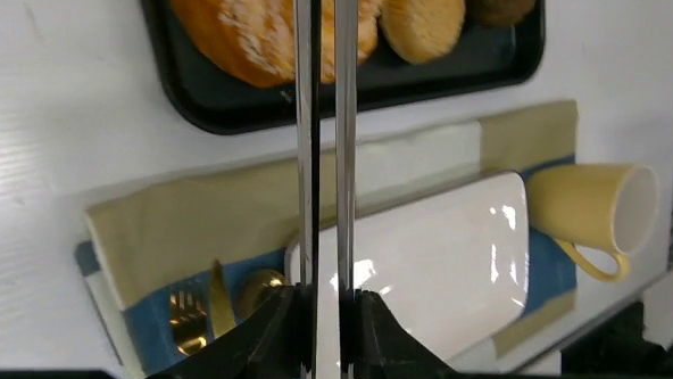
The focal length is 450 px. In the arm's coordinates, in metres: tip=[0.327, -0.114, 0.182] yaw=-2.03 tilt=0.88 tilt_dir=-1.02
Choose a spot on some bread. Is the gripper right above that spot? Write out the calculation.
Bread: at (423, 13)
Going straight down, the gripper lands at: (199, 240)
Error right in the picture: about 0.151 m
Error up in the picture: about 0.152 m
Picture right, in the arm's axes = (cos(yaw), sin(yaw)) = (cos(-2.03), sin(-2.03)) = (-0.443, -0.896)
Picture up, in the arm's axes = (-sin(yaw), cos(yaw)) = (0.896, -0.443)
Move = error right * picture right + error up * picture up = 0.151 * (-0.443, -0.896) + 0.152 * (0.896, -0.443) = (0.069, -0.203) m
Target = tip + move = (0.327, -0.114) + (0.069, -0.203) = (0.396, -0.317) m
Length of the move = sqrt(0.069^2 + (-0.203)^2) = 0.214 m
Lined up (within 0.02 m)? 0.214 >= 0.02, so no
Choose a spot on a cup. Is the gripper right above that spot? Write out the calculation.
Cup: at (599, 206)
Going straight down, the gripper lands at: (199, 240)
Error right in the picture: about 0.315 m
Error up in the picture: about 0.015 m
Picture right, in the arm's axes = (cos(yaw), sin(yaw)) = (cos(-2.03), sin(-2.03)) = (-0.443, -0.896)
Picture up, in the arm's axes = (-sin(yaw), cos(yaw)) = (0.896, -0.443)
Move = error right * picture right + error up * picture up = 0.315 * (-0.443, -0.896) + 0.015 * (0.896, -0.443) = (-0.126, -0.289) m
Target = tip + move = (0.327, -0.114) + (-0.126, -0.289) = (0.201, -0.403) m
Length of the move = sqrt((-0.126)^2 + (-0.289)^2) = 0.315 m
Lined up (within 0.02 m)? 0.315 >= 0.02, so no
